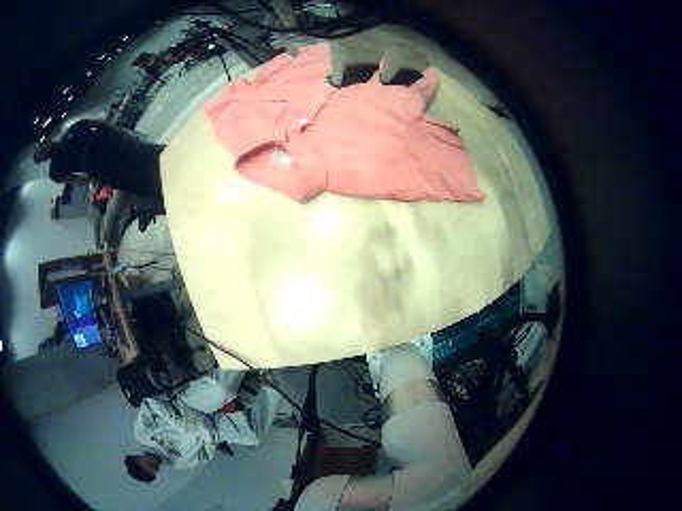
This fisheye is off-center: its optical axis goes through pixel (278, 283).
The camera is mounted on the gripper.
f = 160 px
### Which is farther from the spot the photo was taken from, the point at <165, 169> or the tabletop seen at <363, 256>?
the point at <165, 169>

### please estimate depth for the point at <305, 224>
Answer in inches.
9.8 in

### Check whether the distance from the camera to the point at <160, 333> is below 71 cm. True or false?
false

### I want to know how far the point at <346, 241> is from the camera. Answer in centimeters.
22.9 cm

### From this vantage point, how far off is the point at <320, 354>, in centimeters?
27.8 cm

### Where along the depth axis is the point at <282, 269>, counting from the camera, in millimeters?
280 mm

